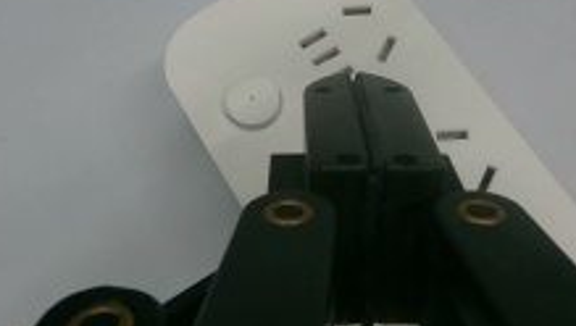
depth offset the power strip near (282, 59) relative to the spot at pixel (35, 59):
-4.2 centimeters.
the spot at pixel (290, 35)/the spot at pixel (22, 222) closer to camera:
The spot at pixel (290, 35).
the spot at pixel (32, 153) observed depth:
18.1 centimeters.
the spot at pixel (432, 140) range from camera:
9.0 centimeters.
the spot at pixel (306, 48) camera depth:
14.9 centimeters.
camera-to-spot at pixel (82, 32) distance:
19.2 centimeters.
